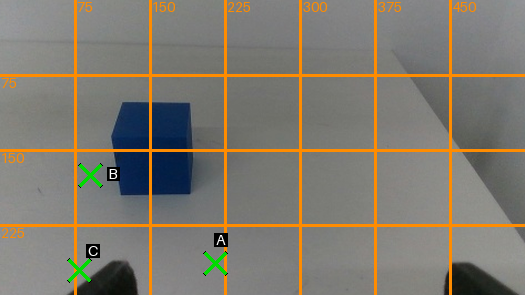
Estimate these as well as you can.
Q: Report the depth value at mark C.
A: 31.5 centimetres
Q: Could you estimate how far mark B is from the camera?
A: 40.1 centimetres
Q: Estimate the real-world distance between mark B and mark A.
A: 14.0 centimetres
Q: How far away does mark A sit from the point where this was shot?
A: 32.6 centimetres
